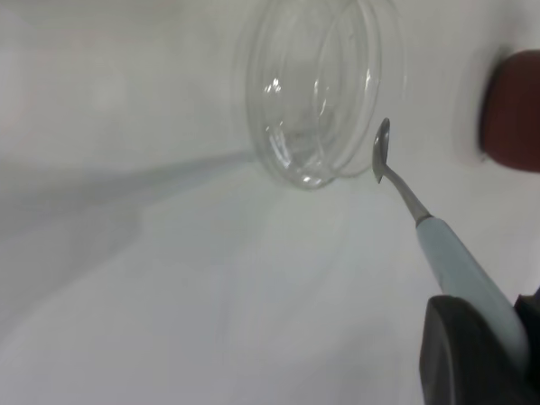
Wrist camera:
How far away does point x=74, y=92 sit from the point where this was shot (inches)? That's 6.4 inches.
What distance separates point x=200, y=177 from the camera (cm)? Maybe 20.9 centimeters.
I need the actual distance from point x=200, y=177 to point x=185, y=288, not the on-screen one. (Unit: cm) That's roughly 4.4 centimeters.
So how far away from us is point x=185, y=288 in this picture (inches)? The camera is 8.5 inches from point x=185, y=288.
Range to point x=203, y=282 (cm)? About 22.3 centimeters from the camera.
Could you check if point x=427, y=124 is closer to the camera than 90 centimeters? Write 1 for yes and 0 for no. 1
